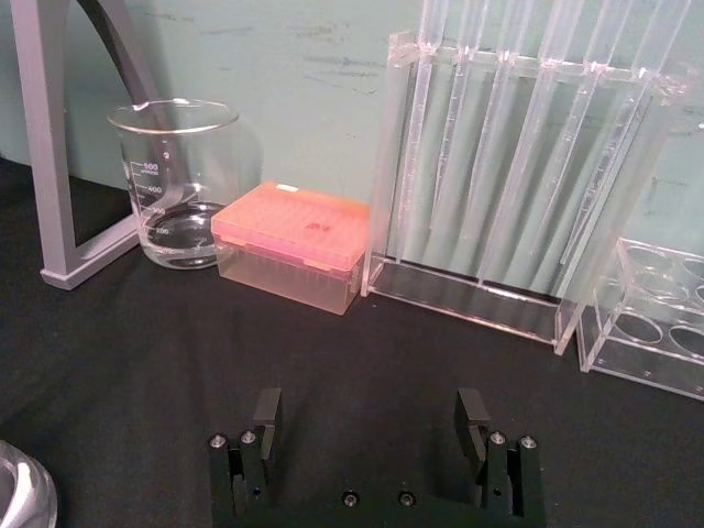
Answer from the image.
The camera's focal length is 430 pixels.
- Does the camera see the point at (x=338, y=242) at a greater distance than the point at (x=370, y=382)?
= Yes
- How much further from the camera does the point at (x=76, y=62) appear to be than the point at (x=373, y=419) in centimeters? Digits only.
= 16.0
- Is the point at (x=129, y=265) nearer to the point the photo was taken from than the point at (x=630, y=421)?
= No
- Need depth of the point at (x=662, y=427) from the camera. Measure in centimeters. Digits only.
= 25.7
